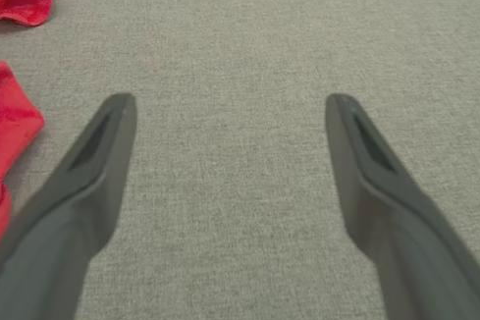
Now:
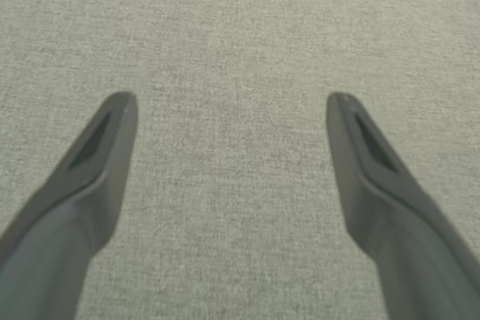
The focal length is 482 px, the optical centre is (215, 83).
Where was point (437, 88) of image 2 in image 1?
[400, 128]
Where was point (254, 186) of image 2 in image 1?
[230, 270]
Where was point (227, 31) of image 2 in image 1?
[186, 103]
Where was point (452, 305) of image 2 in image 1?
on the gripper
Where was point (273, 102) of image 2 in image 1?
[239, 173]
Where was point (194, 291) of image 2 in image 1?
out of view
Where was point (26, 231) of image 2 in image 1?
on the gripper
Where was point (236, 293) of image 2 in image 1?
out of view
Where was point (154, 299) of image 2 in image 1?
out of view
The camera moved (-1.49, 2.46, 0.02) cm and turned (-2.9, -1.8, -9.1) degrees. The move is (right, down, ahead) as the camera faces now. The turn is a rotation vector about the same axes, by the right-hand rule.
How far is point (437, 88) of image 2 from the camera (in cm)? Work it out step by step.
Same point in image 1: (400, 128)
Lens distortion: small
With the camera's turn undone = (400, 128) rotated by (2.9, 1.8, 9.1) degrees = (409, 134)
Parallax in y = 134 − 88 = 46 px
Pixels from centre = 134 − 83 = 51 px
Depth = (focal length × move down − pixels from centre × move ahead) ÷ parallax = (482 × 2.46 − 51 × 0.02) ÷ 46 = (1185.72 − 1.02) ÷ 46 = 1184.7 ÷ 46 = 25.8 cm
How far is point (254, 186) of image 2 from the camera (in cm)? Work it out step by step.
Same point in image 1: (230, 270)
Lens distortion: small
With the camera's turn undone = (230, 270) rotated by (2.9, 1.8, 9.1) degrees = (217, 244)
Parallax in y = 244 − 186 = 58 px
Pixels from centre = 244 − 83 = 161 px
Depth = (focal length × move down − pixels from centre × move ahead) ÷ parallax = (482 × 2.46 − 161 × 0.02) ÷ 58 = (1185.72 − 3.22) ÷ 58 = 1182.5 ÷ 58 = 20.4 cm
